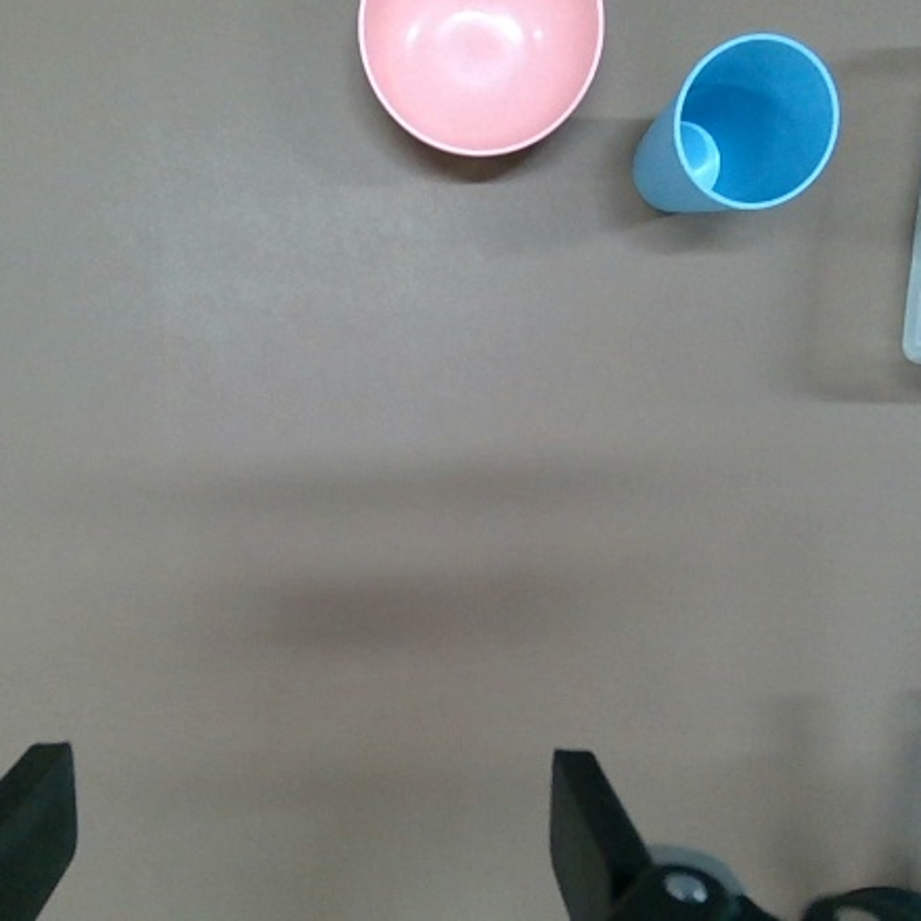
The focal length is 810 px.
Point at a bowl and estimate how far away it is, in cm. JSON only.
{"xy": [482, 55], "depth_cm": 47.7}
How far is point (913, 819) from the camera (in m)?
0.583
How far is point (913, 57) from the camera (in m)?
0.498
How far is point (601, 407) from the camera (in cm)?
52.9
